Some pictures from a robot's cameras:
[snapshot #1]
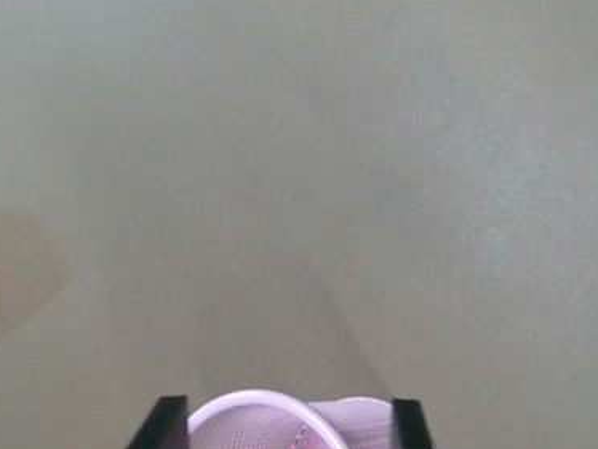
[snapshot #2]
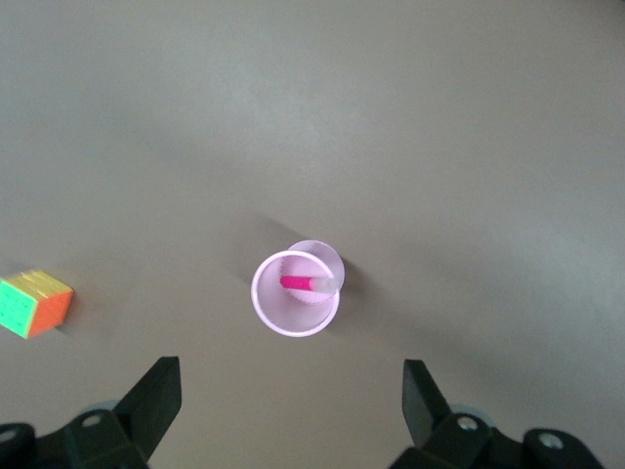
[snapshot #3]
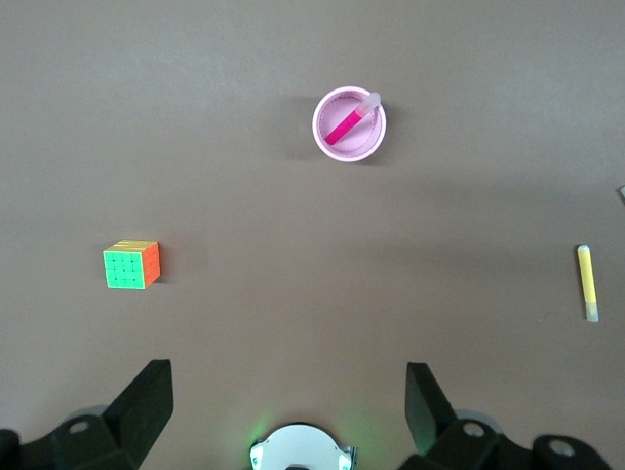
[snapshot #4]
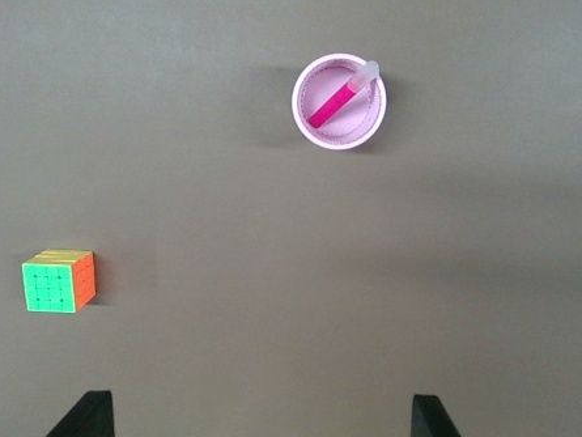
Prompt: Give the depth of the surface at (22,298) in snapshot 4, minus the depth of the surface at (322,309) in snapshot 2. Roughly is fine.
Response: 9 in

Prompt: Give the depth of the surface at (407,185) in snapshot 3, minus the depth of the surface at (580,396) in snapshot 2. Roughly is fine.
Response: 6 in

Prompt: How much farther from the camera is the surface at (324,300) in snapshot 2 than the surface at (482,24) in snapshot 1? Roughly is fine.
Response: 6 in

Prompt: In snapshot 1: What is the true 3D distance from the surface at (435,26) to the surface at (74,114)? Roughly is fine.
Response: Approximately 11 in

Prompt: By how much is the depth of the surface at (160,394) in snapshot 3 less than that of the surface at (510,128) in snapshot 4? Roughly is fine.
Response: 17 in

